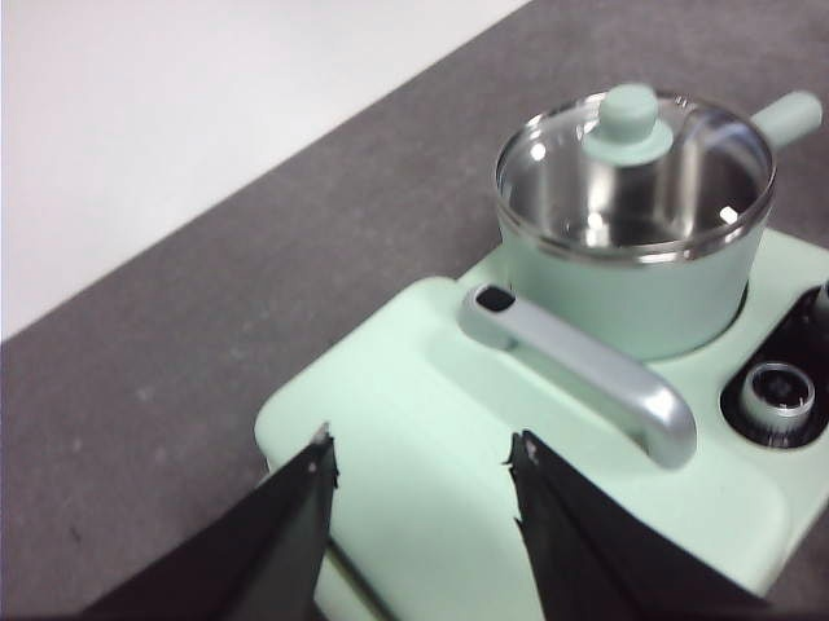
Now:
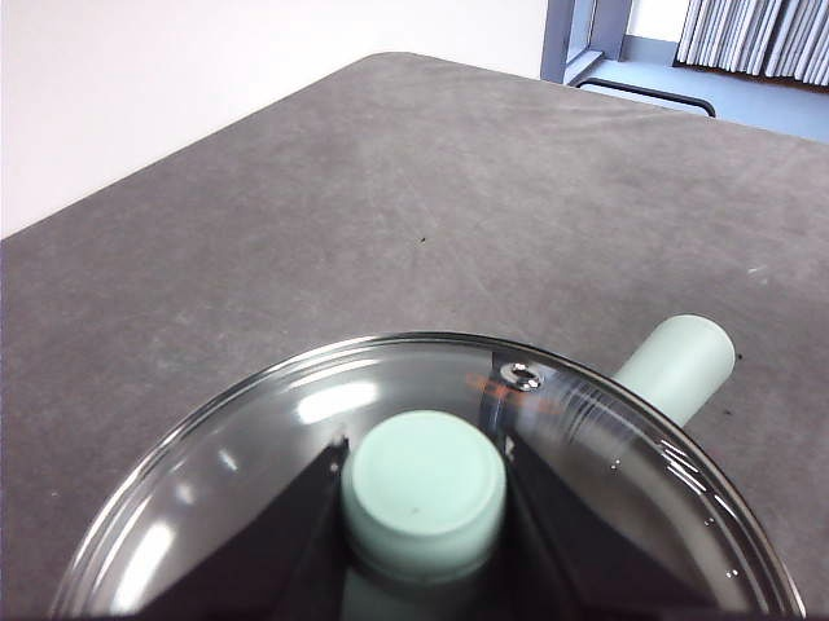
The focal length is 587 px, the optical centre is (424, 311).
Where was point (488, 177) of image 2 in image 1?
[698, 44]
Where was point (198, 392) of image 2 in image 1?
[491, 182]
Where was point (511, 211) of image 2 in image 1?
[713, 68]
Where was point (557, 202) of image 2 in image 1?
[755, 59]
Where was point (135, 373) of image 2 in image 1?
[454, 173]
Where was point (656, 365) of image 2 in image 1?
[768, 115]
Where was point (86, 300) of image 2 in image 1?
[419, 138]
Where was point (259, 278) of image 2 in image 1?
[522, 122]
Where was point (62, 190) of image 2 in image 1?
[393, 76]
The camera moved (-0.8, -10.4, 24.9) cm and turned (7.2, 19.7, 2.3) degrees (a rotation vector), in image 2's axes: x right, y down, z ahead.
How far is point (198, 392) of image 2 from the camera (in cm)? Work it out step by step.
In image 1: (491, 182)
Lens distortion: small
Without the rotation = (491, 182) rotated by (-7.2, -19.7, -2.3) degrees = (283, 258)
Disparity in y = 258 - 392 = -134 px
Pixels from centre = 258 - 311 = -53 px
Depth = (focal length · move down - pixels from centre · move ahead) / disparity = (587 · (-10.4) - (-53) · 24.9) / (-134) = (-6104.8 - (-1319.7)) / (-134) = -4785.1 / (-134) = 35.7 cm
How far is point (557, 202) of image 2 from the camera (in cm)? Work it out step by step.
In image 1: (755, 59)
Lens distortion: small
Without the rotation = (755, 59) rotated by (-7.2, -19.7, -2.3) degrees = (509, 158)
Disparity in x = 509 - 557 = -48 px
Pixels from centre = 509 - 424 = 85 px
Depth = (focal length · move right - pixels from centre · move ahead) / disparity = (587 · (-0.8) - 85 · 24.9) / (-48) = (-469.6 - 2116.5) / (-48) = -2586.1 / (-48) = 53.9 cm
